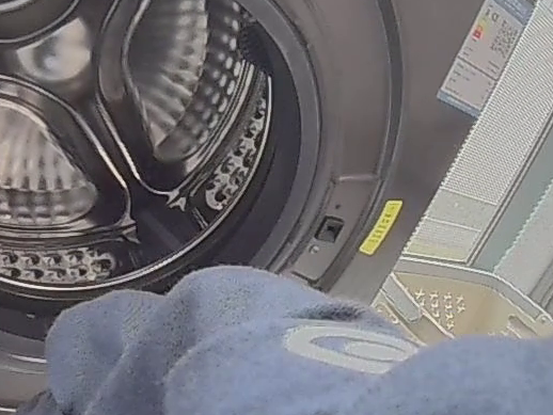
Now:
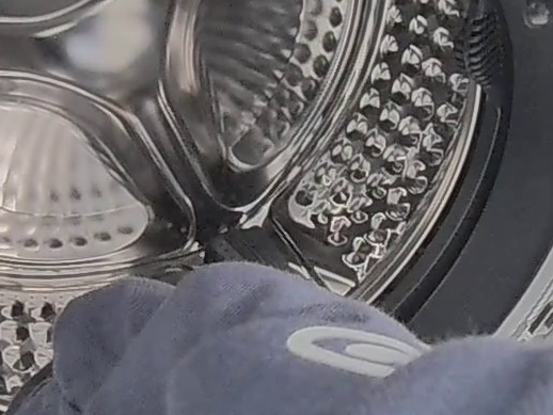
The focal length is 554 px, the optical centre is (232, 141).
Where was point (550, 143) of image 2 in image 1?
[286, 94]
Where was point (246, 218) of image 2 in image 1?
[171, 200]
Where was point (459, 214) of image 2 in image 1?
[266, 157]
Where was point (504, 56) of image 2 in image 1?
[259, 46]
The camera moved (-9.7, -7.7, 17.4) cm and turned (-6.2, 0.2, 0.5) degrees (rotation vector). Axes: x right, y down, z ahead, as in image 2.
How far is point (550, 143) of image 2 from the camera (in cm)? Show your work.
In image 1: (286, 94)
Lens distortion: too large to triangulate
Depth by eye ≈ 21.3 cm
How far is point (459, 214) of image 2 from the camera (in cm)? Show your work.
In image 1: (266, 157)
Lens distortion: too large to triangulate
Depth by eye ≈ 28.6 cm
